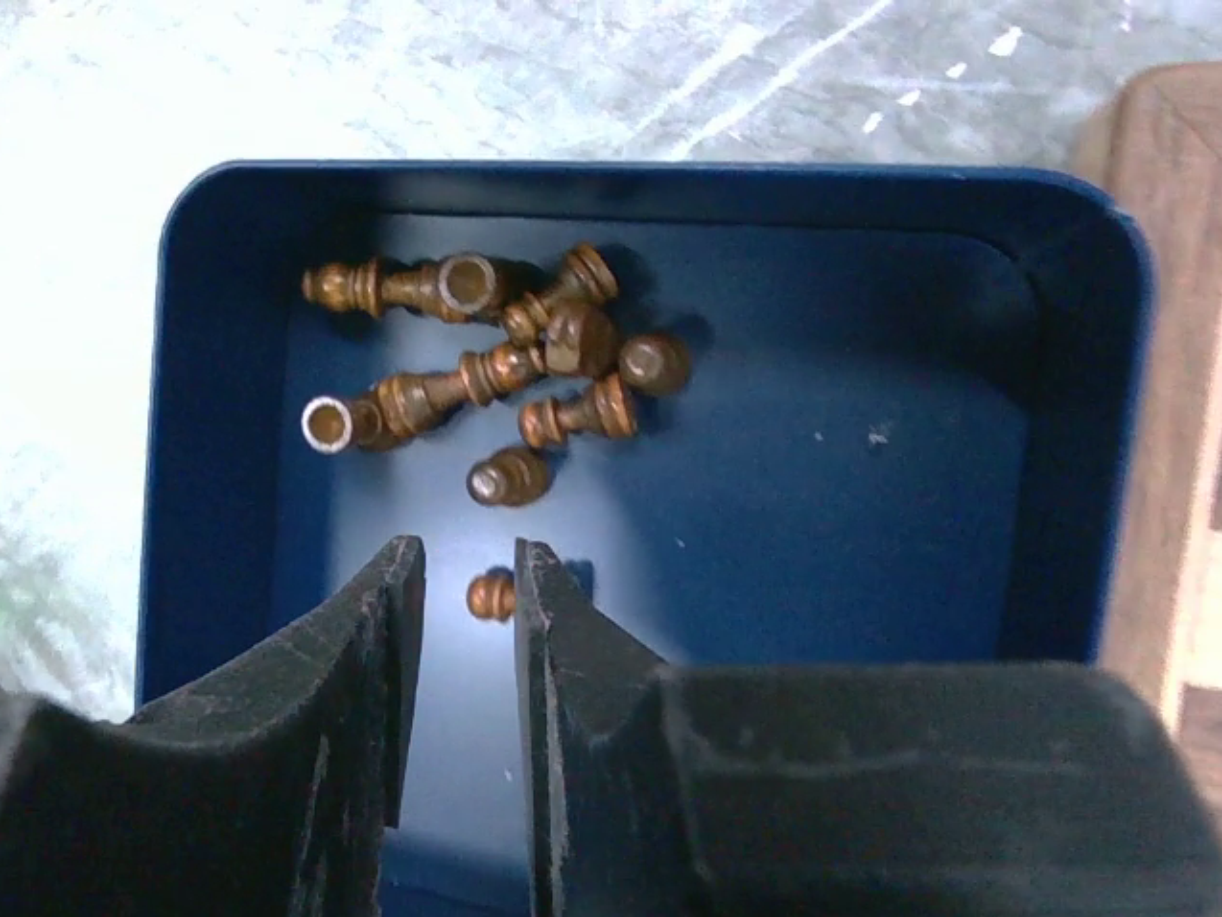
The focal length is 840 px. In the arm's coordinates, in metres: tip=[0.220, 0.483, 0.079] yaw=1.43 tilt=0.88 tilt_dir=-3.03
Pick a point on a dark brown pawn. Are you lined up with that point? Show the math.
Dark brown pawn: at (511, 478)
Where the gripper would land if it went straight down: (557, 523)
Gap right in the image ≈ -0.008 m
Gap up in the image ≈ 0.012 m
Image right, in the arm's axes = (cos(yaw), sin(yaw)) = (cos(1.43), sin(1.43)) = (0.140, 0.990)
Image up, in the arm's axes = (-sin(yaw), cos(yaw)) = (-0.990, 0.140)
Move = gap right × image right + gap up × image up = -0.008 × (0.140, 0.990) + 0.012 × (-0.990, 0.140) = (-0.013, -0.006) m
Target = tip + move = (0.220, 0.483) + (-0.013, -0.006) = (0.207, 0.477) m
Length of the move = √((-0.013)² + (-0.006)²) = 0.014 m
Lined up (within 0.02 m)? 0.014 < 0.02, so yes
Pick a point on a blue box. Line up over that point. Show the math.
Blue box: at (854, 503)
Where the gripper would land if it went straight down: (557, 523)
Gap right in the image ≈ 0.071 m
Gap up in the image ≈ 0.007 m
Image right, in the arm's axes = (cos(yaw), sin(yaw)) = (cos(1.43), sin(1.43)) = (0.140, 0.990)
Image up, in the arm's axes = (-sin(yaw), cos(yaw)) = (-0.990, 0.140)
Move = gap right × image right + gap up × image up = 0.071 × (0.140, 0.990) + 0.007 × (-0.990, 0.140) = (0.003, 0.071) m
Target = tip + move = (0.220, 0.483) + (0.003, 0.071) = (0.223, 0.554) m
Length of the move = √(0.003² + 0.071²) = 0.071 m
Lined up before the move (within 0.02 m)? 0.071 ≥ 0.02, so no
